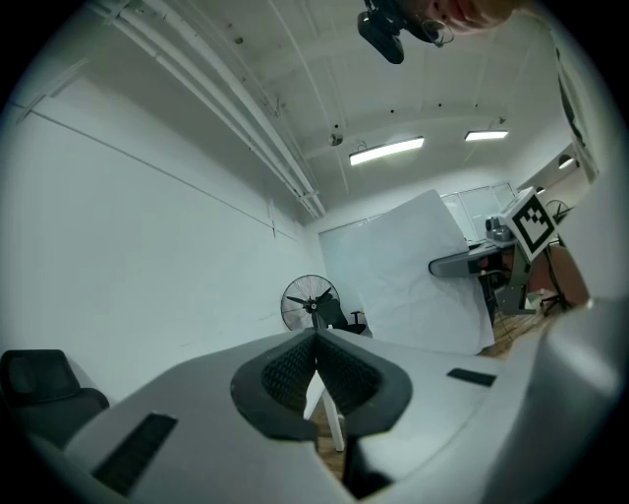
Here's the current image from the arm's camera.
How far from point x=322, y=204 is point x=214, y=316? Use feet. 9.8
How far from point x=432, y=208 is point x=398, y=184? Use feet. 11.0
How far from point x=422, y=179 is point x=263, y=298? Use feet. 12.2
